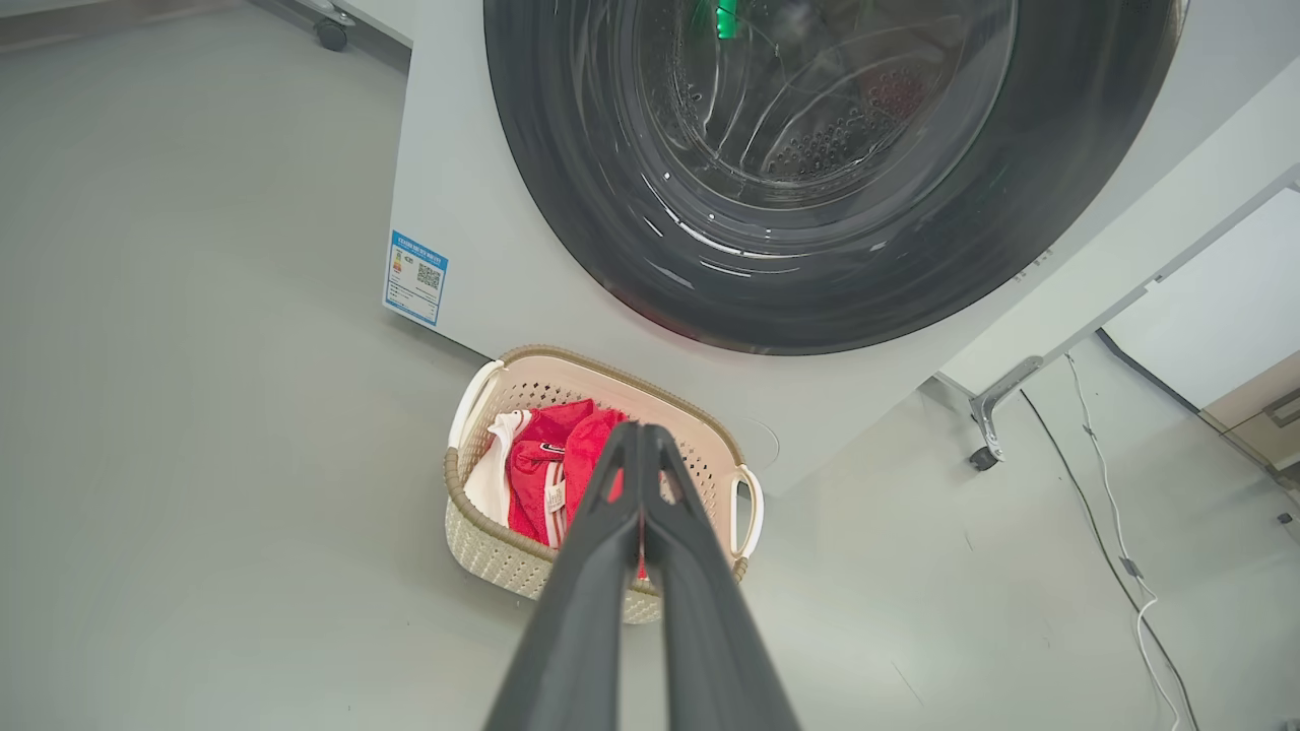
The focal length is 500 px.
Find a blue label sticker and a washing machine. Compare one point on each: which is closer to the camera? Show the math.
Blue label sticker: at (417, 265), depth: about 54.4 cm
Washing machine: at (737, 194), depth: about 46.1 cm
Comparison: 46.1 < 54.4
Closer: washing machine
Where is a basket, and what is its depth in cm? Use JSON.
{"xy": [543, 377], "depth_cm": 51.2}
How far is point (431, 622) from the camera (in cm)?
42.5
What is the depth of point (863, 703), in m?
0.578
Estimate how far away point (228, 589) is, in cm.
37.1
